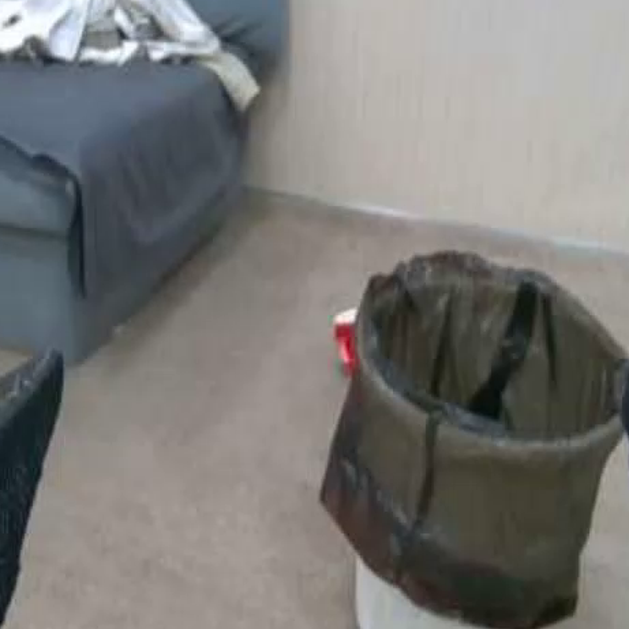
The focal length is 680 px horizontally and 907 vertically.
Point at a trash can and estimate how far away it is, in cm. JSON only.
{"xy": [478, 433], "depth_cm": 50.5}
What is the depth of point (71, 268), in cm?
92.7
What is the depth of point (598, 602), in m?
0.744
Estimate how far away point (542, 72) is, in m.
1.421
